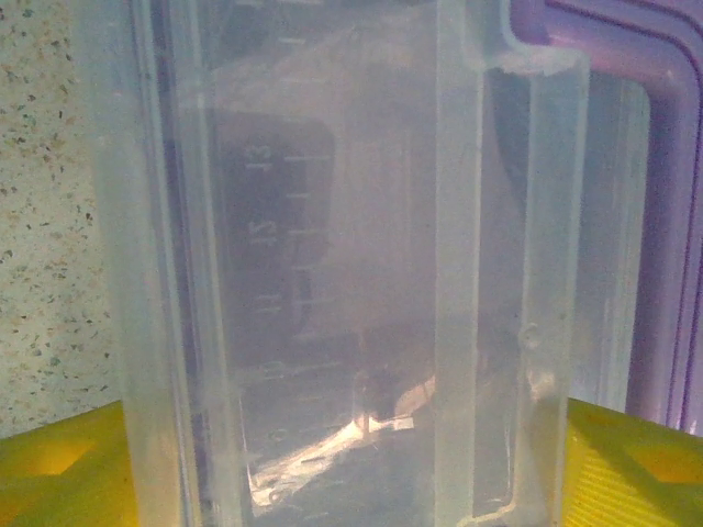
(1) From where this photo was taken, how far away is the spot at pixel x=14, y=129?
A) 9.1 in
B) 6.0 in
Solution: B
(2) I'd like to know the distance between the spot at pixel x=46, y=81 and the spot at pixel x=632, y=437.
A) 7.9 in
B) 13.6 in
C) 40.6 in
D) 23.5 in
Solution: A
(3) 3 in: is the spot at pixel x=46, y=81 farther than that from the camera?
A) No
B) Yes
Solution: B
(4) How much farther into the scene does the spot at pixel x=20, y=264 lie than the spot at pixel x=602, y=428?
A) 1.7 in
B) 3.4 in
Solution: B
